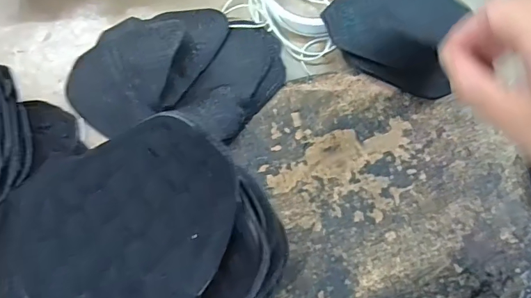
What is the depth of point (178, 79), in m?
0.316
